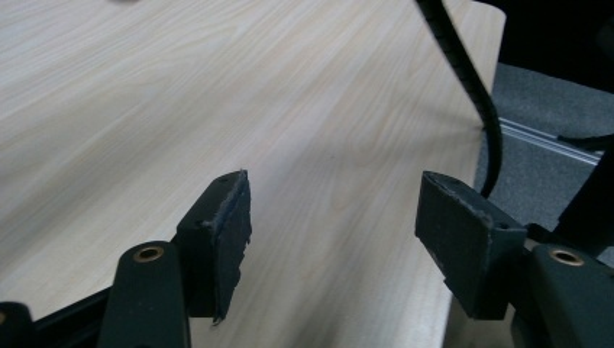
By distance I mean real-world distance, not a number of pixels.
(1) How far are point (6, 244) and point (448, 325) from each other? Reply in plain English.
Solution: 22.4 centimeters
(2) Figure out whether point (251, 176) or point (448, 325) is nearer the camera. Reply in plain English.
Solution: Should be point (448, 325).
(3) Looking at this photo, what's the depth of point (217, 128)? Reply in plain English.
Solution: 21.4 centimeters from the camera.
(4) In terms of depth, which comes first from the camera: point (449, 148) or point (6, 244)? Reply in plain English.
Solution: Point (6, 244), by the look of it.
